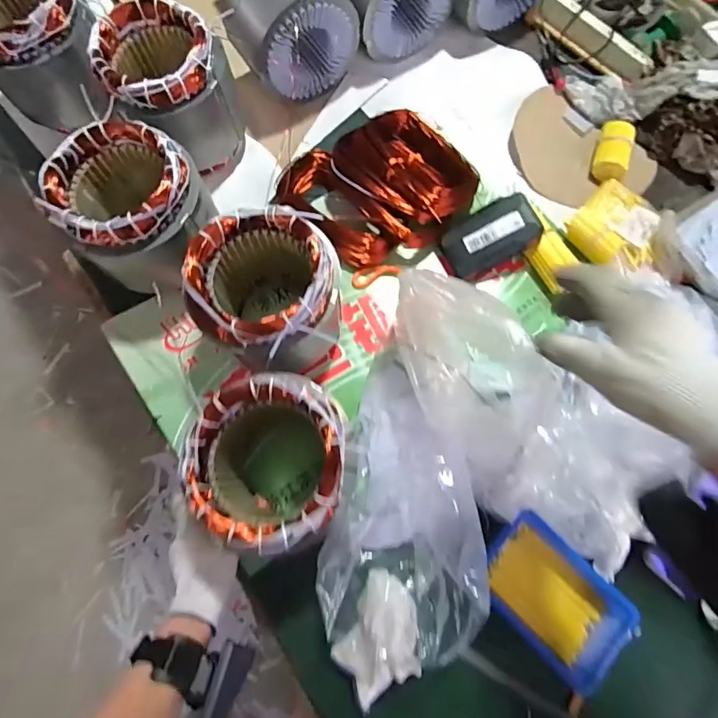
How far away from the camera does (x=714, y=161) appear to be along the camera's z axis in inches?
24.47

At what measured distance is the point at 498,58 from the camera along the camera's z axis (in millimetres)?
686

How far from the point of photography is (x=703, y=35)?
0.634 meters

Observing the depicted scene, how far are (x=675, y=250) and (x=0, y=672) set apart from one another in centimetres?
190.8

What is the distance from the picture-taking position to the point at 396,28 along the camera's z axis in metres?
0.648

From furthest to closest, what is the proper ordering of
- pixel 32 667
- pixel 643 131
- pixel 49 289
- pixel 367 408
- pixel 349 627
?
pixel 49 289 → pixel 32 667 → pixel 643 131 → pixel 367 408 → pixel 349 627

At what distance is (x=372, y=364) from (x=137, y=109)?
0.415m

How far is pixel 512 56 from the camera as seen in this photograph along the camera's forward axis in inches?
26.77

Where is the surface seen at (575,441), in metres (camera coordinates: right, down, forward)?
(0.237, 0.088, 0.502)

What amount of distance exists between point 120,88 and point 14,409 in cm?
135.2

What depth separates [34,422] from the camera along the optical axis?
147.1 cm

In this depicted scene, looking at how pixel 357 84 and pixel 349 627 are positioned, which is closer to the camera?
pixel 349 627

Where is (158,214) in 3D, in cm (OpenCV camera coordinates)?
(-20.7, -15.1, 46.9)

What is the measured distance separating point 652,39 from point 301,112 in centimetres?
54.8

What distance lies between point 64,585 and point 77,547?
10.1cm

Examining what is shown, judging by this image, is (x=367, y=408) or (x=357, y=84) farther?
(x=357, y=84)

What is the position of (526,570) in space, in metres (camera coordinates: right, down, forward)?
(0.181, 0.226, 0.508)

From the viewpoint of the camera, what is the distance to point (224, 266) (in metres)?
0.489

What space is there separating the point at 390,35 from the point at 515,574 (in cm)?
73.9

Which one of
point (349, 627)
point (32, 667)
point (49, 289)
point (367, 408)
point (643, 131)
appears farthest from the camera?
point (49, 289)

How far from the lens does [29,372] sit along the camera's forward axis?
1494 mm

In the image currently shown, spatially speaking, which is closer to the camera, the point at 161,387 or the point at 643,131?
the point at 161,387

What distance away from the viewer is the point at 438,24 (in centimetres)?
68.1
